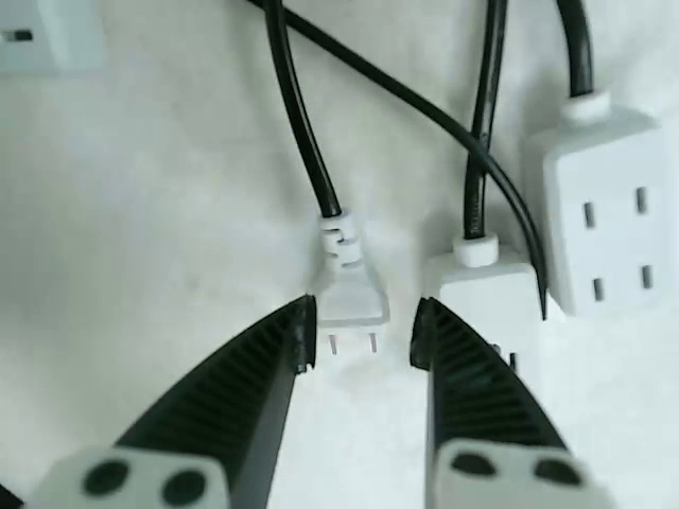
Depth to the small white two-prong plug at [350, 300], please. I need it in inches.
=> 5.7
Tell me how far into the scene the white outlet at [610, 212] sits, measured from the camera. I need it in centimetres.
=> 11.8
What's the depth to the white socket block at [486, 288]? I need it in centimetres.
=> 13.0
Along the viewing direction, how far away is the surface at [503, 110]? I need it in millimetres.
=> 126
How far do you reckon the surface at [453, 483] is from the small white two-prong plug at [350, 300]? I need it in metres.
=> 0.077
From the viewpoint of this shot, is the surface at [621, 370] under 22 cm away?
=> Yes.
